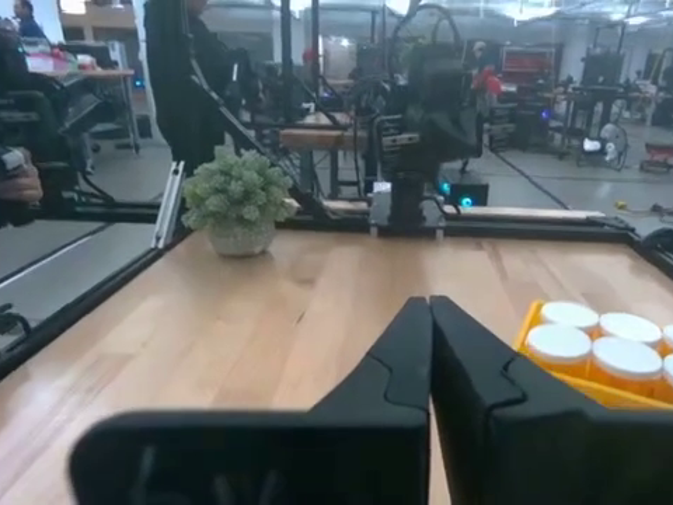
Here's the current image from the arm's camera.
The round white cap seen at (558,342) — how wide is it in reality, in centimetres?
roughly 4.6 centimetres

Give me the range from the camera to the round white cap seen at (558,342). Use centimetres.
The camera is 33.4 centimetres from the round white cap seen at (558,342).

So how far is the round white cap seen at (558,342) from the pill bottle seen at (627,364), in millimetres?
It comes to 46 millimetres.

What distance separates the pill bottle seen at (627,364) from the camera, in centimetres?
Close to 31.0 centimetres.

